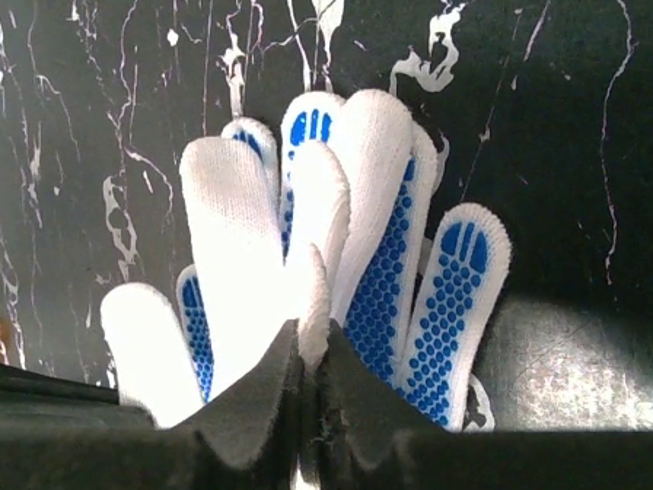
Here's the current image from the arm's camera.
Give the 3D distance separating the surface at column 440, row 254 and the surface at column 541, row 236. ~2.8 centimeters.
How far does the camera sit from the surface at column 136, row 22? ~24.2 centimeters.
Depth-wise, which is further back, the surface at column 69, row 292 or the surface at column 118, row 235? The surface at column 69, row 292.
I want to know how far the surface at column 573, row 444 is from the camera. ~3.3 centimeters.
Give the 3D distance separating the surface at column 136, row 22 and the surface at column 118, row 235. ~10.2 centimeters.
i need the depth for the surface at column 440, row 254 ~16.4 centimeters.
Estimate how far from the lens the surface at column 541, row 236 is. ~15.0 centimeters.
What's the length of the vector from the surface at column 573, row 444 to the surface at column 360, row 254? ~12.7 centimeters.
